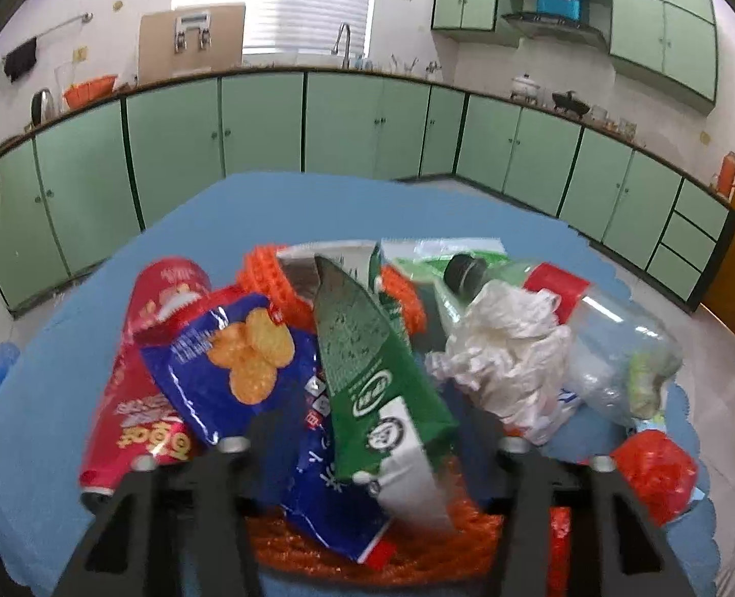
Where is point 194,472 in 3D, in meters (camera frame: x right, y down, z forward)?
(-0.044, 0.043, 0.061)

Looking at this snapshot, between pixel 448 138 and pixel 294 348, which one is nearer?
pixel 294 348

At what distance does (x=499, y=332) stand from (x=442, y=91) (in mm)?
2309

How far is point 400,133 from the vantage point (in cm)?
181.9

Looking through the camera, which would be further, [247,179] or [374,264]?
[247,179]

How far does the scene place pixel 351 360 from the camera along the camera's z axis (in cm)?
11.1

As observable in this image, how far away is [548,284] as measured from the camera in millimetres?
145

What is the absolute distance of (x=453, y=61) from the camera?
231.6 cm

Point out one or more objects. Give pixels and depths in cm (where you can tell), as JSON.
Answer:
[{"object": "blue table", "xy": [322, 216], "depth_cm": 34.1}, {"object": "blue snack bag", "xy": [241, 368], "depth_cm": 12.2}, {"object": "red can", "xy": [144, 363]}, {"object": "clear plastic bottle", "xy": [613, 353]}, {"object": "crumpled tissue", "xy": [506, 353], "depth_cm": 12.2}]

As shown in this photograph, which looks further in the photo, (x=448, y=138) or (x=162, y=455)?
(x=448, y=138)

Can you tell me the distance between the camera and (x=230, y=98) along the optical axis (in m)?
1.099

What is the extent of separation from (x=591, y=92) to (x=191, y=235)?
9.135ft

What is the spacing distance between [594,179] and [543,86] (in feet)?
3.528

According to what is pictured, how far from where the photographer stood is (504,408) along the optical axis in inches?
4.55

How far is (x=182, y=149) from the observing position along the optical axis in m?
1.093

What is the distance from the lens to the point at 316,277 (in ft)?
0.492

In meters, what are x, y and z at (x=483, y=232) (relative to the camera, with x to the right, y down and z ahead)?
(0.132, -0.076, 0.337)

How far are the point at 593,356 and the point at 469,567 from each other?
107mm
